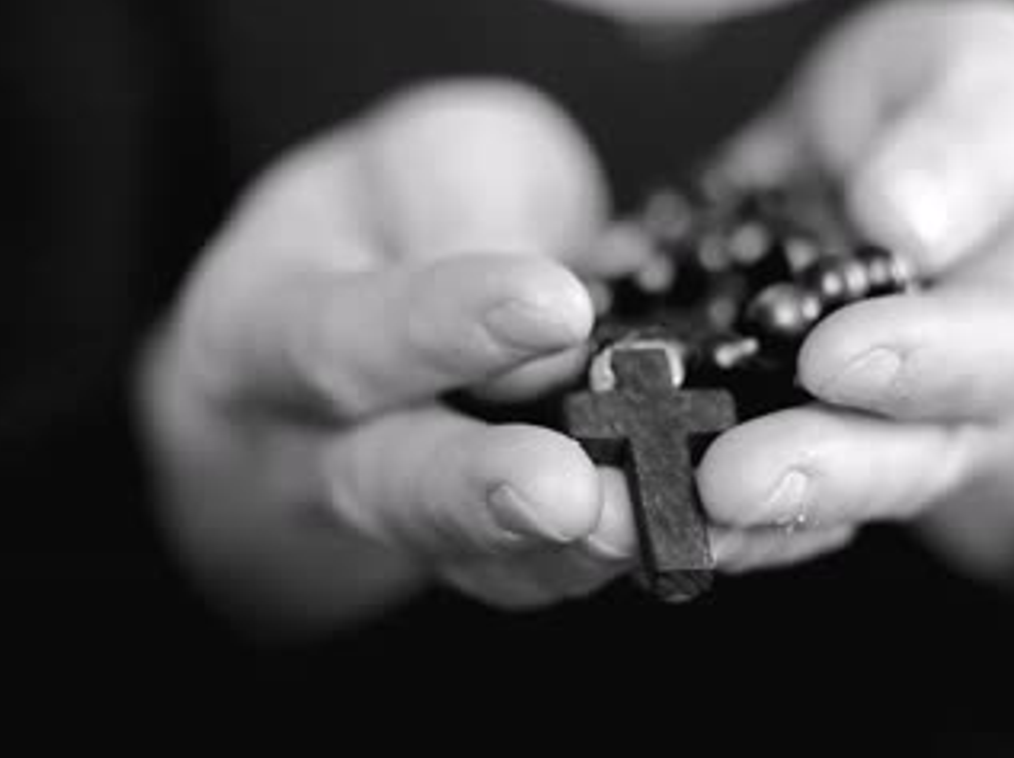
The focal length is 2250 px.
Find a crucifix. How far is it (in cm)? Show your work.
Pixel: (654, 455)
Edge pixels: (628, 343), (686, 599)
Size in the image = sqrt((686 - 628)**2 + (599 - 343)**2) = 262 px
Physical size ~ 3.9 cm
Distance from the camera = focal length * physical size / size in the image = 2250 * 3.9 / 262 = 33.5 cm
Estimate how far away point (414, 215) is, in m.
0.407
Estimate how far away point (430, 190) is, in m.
0.407
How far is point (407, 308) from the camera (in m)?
0.348
